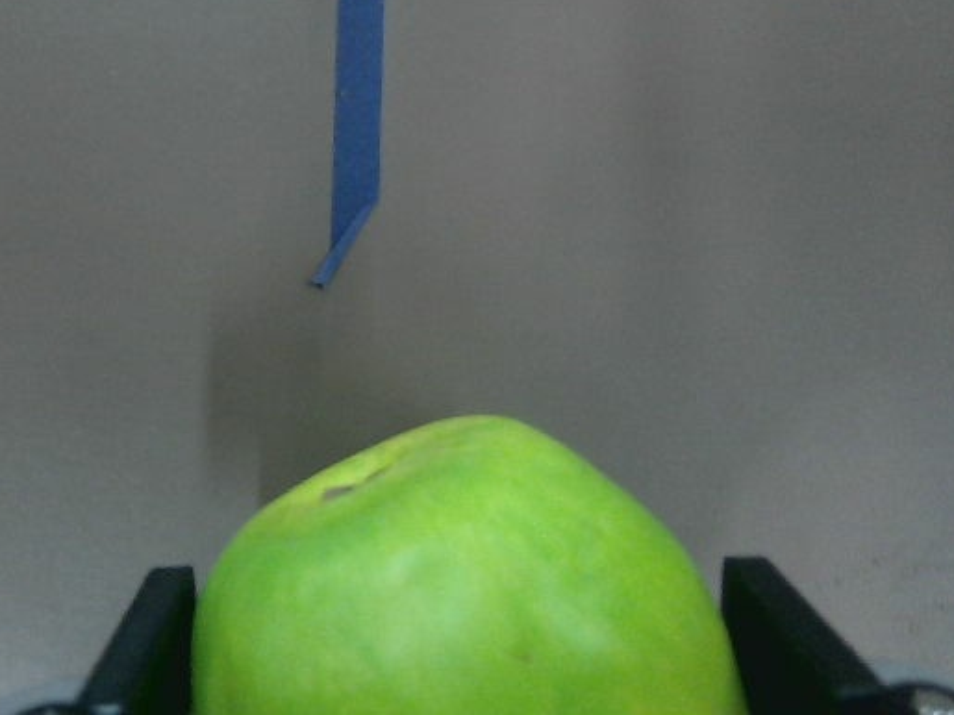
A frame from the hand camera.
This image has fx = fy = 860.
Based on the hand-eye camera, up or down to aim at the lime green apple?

up

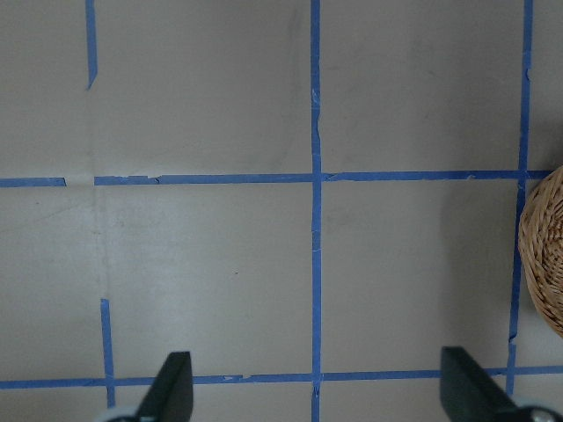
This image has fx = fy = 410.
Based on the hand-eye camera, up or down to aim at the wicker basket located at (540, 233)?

up

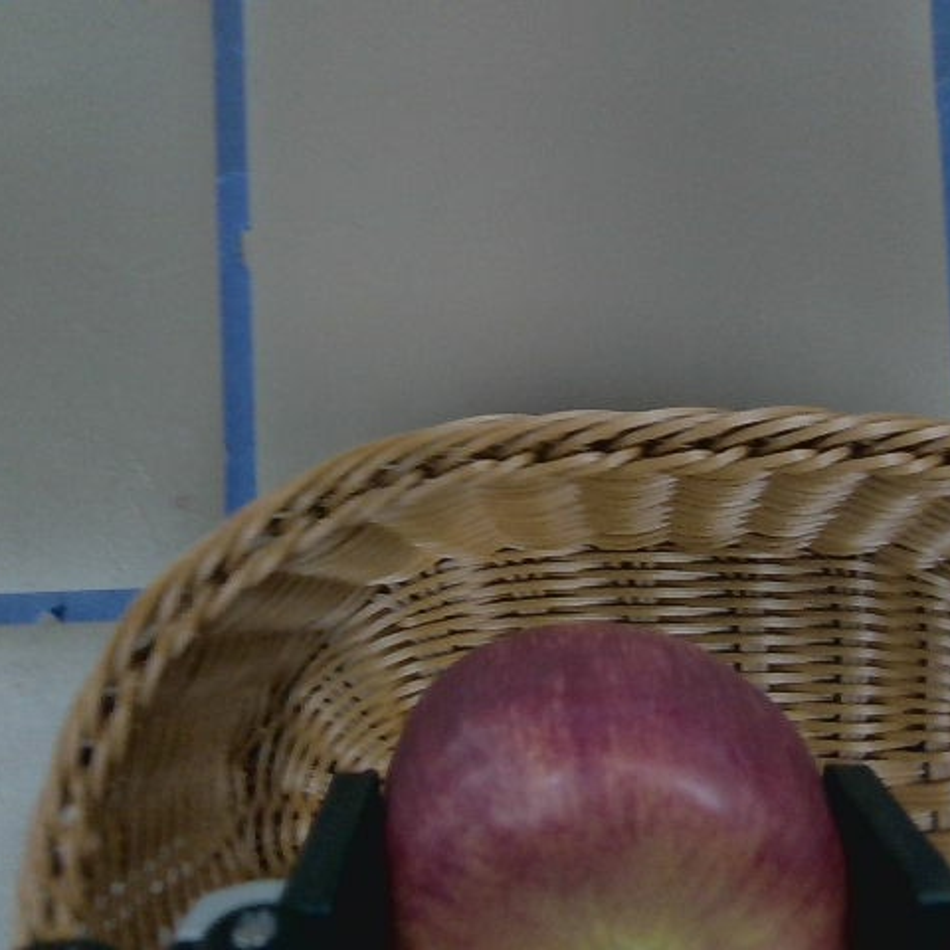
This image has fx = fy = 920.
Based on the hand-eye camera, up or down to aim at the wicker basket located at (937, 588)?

up

